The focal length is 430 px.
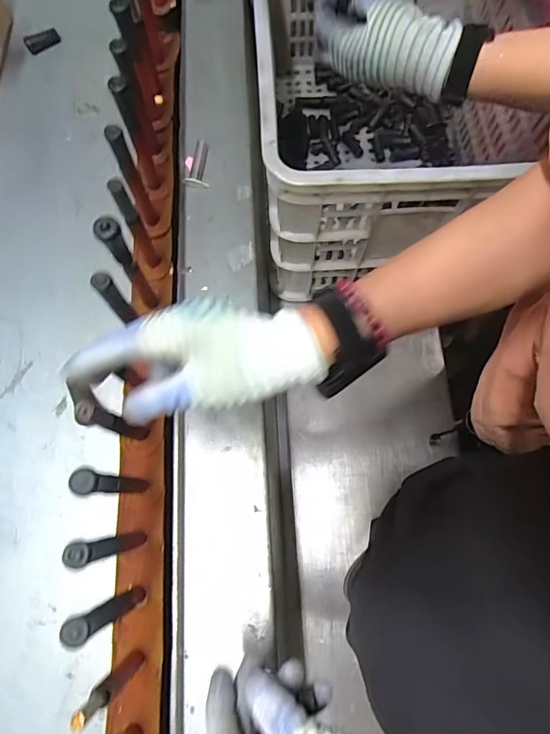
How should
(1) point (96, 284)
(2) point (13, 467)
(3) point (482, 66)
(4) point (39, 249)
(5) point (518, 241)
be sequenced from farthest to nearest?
(4) point (39, 249) → (2) point (13, 467) → (3) point (482, 66) → (1) point (96, 284) → (5) point (518, 241)

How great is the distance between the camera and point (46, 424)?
1.581ft

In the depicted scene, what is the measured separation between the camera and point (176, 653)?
418 millimetres

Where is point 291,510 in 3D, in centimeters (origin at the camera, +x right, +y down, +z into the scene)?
(2.4, 20.7, 62.8)

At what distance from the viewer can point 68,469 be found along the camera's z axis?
468 millimetres

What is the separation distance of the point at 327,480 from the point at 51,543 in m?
0.361

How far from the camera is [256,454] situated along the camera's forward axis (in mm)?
466

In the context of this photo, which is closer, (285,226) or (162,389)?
(162,389)

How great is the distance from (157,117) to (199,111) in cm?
11.3

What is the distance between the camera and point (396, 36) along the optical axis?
0.414 metres

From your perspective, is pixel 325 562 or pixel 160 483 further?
pixel 325 562

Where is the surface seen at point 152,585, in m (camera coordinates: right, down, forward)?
(-0.117, 0.207, 0.413)

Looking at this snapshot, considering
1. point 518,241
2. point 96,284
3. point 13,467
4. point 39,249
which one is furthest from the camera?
point 39,249

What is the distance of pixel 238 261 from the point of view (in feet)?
1.771

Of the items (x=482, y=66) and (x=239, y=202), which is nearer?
(x=482, y=66)

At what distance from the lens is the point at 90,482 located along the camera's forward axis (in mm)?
308

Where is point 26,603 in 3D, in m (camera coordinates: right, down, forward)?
(-0.247, 0.235, 0.432)

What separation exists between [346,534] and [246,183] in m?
0.500

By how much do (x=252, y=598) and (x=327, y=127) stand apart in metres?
0.775

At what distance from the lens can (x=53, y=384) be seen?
0.495m

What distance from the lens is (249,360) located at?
30.9 centimetres

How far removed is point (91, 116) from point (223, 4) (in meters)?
0.261

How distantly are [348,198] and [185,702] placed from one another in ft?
1.734
